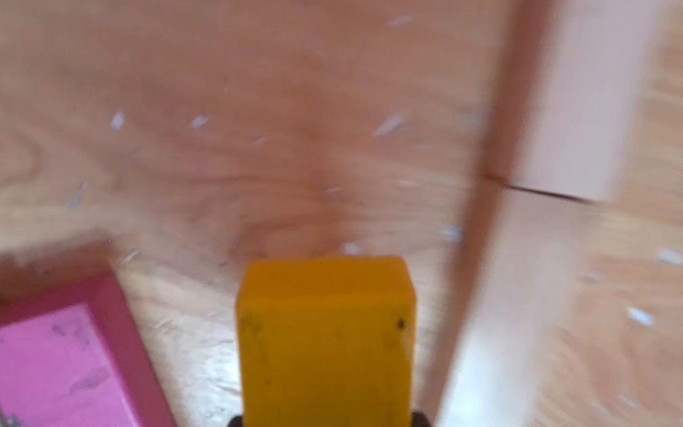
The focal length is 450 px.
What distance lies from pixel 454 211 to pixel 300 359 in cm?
6.3

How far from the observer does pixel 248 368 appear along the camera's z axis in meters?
0.077

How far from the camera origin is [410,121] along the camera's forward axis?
0.372ft

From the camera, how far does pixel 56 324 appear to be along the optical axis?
0.338ft

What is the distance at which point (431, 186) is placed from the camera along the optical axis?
0.391 feet

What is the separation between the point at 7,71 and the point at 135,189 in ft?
0.120

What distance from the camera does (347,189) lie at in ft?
0.382

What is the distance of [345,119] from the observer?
0.365ft

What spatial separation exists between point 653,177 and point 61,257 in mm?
156

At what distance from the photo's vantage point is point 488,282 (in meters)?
0.116

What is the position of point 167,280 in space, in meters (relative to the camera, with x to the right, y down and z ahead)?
(-0.045, 0.016, 0.118)

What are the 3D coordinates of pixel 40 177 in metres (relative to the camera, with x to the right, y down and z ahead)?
(-0.072, -0.008, 0.107)

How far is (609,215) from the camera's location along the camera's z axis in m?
0.127

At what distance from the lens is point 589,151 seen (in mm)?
107

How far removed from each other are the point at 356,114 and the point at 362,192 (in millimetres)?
19

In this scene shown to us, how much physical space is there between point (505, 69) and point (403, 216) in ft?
0.141

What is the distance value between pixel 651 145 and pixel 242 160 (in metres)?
0.108

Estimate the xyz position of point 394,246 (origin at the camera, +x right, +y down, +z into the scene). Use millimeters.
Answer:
(14, 8, 123)
